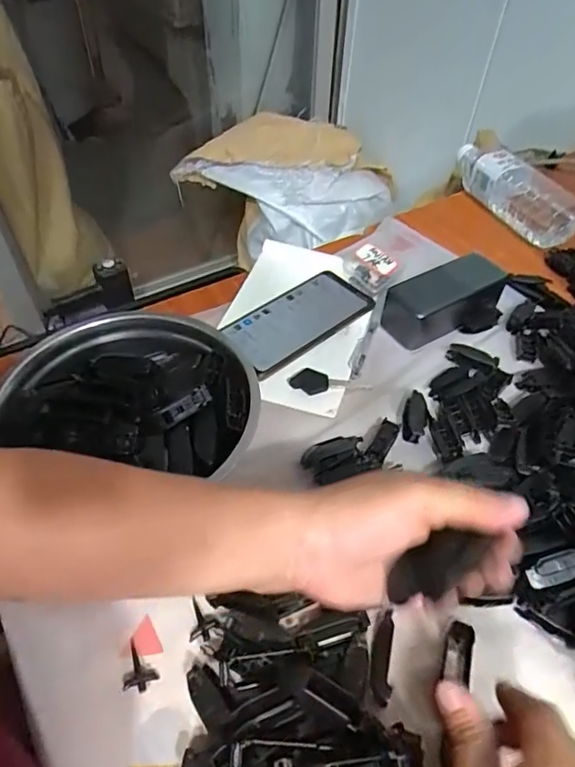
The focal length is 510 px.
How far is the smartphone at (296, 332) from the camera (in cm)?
53.3
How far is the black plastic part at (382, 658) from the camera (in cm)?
33.1
